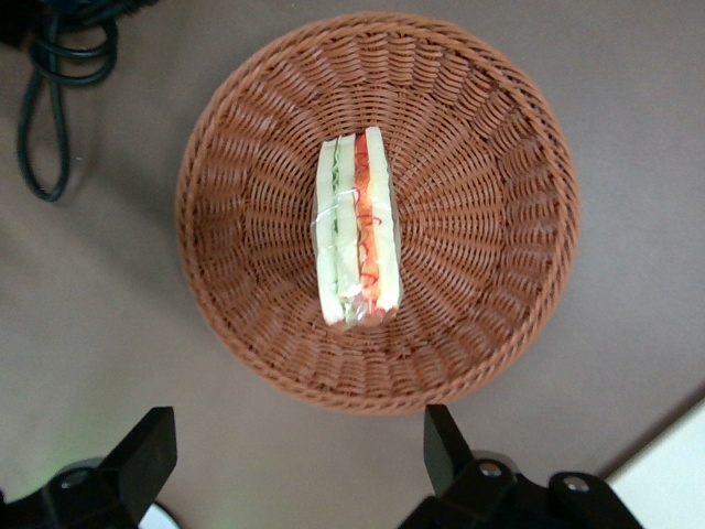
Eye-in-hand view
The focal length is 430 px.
1. Give me the range from the camera to the sandwich located at (x=357, y=226). Answer in cm. Round it. Number only.
27
2. How far off is pixel (x=149, y=331) from whoever took this picture? Answer in cm. Round it. Number only.
40
3. Which has the lower depth value, pixel (x=288, y=463) or the basket located at (x=485, y=200)?
basket located at (x=485, y=200)
4. What is the Euclidean distance between the sandwich located at (x=357, y=226) and the basket located at (x=485, y=200)? Answer in cm. Round it. Number only.
12
5. Which of pixel (x=119, y=63) and pixel (x=52, y=497) is the camera farther from?
pixel (x=119, y=63)
6. Say whether pixel (x=572, y=136) is located less than 70cm from the camera that shot this.
yes
7. Is the camera more than 90cm away from pixel (x=523, y=379)?
no
